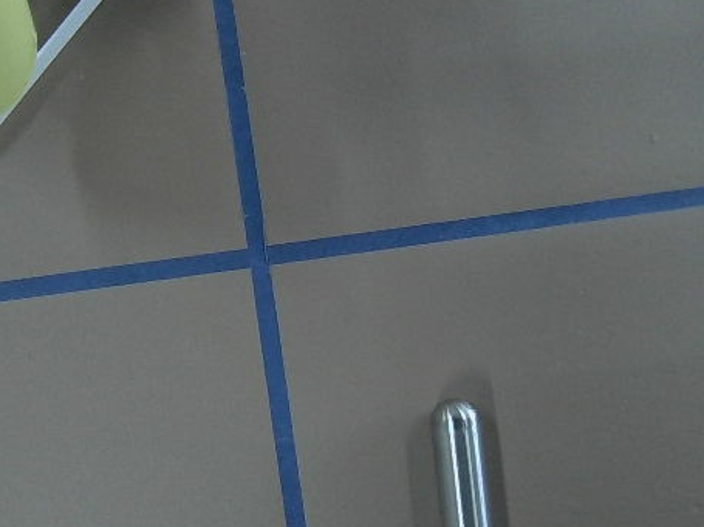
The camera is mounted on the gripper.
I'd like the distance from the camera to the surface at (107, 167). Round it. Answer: ~0.35 m
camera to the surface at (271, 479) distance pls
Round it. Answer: ~0.36 m
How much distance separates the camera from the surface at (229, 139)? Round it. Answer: ~0.36 m
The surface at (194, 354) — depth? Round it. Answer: ~0.35 m
